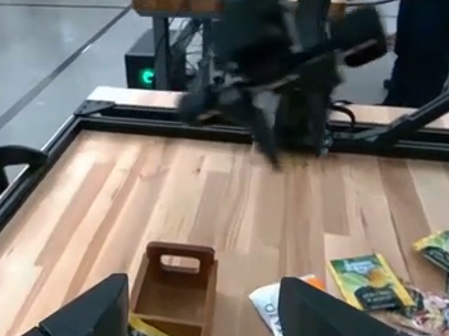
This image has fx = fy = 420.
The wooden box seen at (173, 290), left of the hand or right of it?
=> left
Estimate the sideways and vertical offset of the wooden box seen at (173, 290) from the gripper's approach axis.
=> left by 12 millimetres / down by 165 millimetres
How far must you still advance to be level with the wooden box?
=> 303 millimetres
